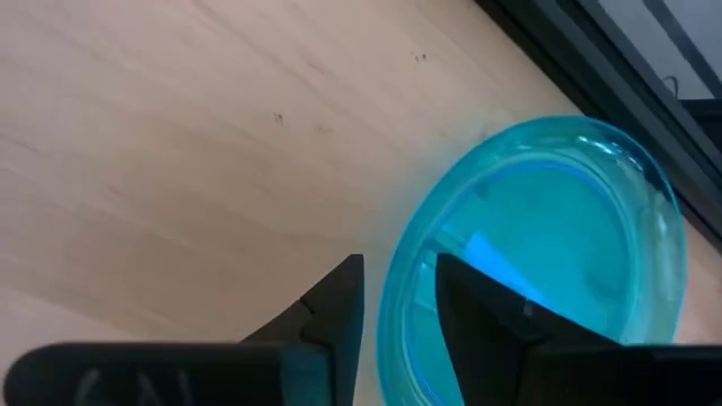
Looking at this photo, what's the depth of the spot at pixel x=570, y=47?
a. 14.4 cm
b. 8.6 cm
a. 14.4 cm

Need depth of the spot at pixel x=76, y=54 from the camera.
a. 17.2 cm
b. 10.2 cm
b. 10.2 cm

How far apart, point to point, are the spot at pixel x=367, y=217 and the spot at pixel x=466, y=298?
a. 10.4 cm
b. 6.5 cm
b. 6.5 cm

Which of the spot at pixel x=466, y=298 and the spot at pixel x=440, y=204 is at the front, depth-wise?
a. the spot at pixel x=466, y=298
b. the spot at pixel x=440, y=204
a. the spot at pixel x=466, y=298

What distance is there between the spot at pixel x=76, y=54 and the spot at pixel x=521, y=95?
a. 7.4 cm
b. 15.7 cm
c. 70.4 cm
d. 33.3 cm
b. 15.7 cm

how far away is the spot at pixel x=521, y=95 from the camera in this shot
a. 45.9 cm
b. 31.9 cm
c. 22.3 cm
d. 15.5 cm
d. 15.5 cm

